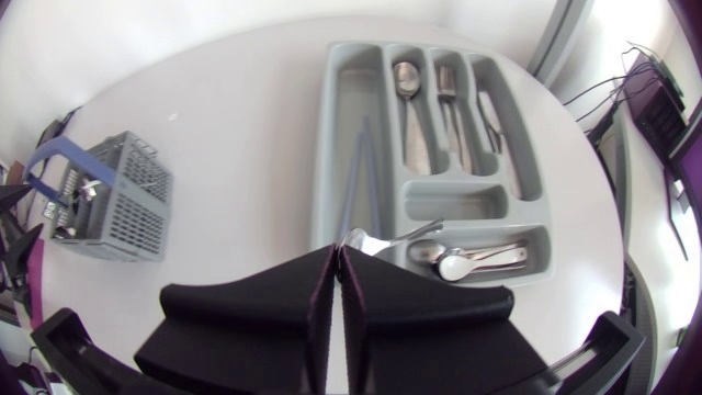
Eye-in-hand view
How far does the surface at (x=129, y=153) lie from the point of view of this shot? 0.239 m
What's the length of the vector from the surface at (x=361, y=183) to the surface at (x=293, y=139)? 0.116 m
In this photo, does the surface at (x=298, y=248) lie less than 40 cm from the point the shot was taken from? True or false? true
